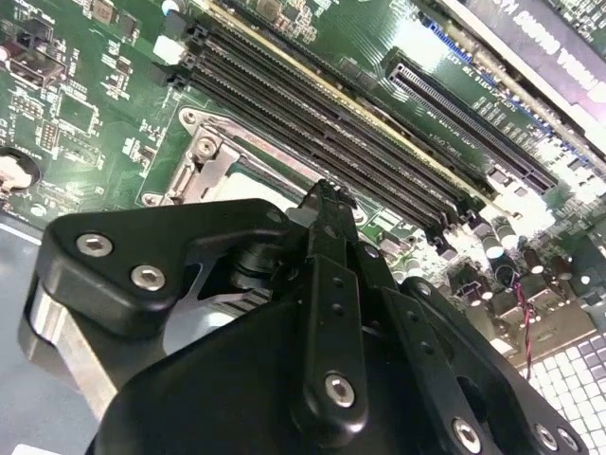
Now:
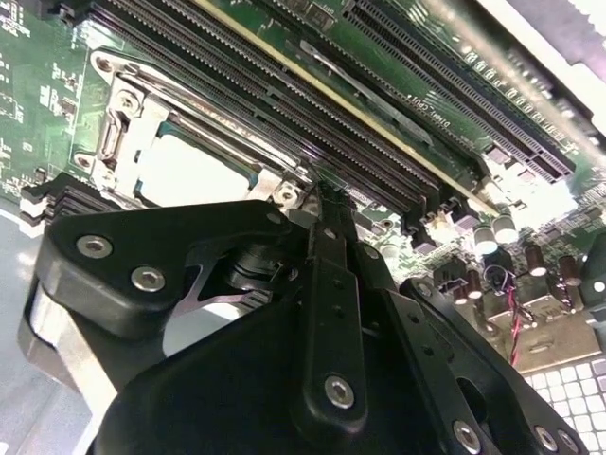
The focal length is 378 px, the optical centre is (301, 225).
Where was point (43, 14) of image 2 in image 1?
[164, 82]
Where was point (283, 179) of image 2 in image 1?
hidden
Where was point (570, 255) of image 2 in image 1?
[559, 255]
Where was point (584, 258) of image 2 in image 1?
[569, 259]
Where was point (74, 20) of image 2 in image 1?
[183, 86]
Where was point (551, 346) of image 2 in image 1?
[555, 332]
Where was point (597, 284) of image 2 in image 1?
[583, 278]
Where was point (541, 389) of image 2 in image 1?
[552, 369]
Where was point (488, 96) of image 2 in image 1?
[491, 130]
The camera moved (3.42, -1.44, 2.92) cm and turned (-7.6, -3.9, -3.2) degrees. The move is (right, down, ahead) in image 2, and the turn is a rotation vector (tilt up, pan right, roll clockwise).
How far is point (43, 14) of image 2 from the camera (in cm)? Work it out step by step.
In image 1: (164, 82)
Lens distortion: small
Without the rotation = (164, 82) rotated by (7.6, 3.9, 3.2) degrees = (195, 18)
Shift in x = 195 − 43 = 152 px
Pixels from centre = 195 − 301 = -106 px
Depth = (focal length × move right − pixels from centre × move ahead) ÷ shift = (378 × 3.42 − (-106) × 2.92) ÷ 152 = (1292.76 − (-309.52)) ÷ 152 = 1602.28 ÷ 152 = 10.5 cm
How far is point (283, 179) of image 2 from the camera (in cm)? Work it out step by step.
In image 1: hidden, so can't triangulate
Depth by eye ≈ 15.1 cm
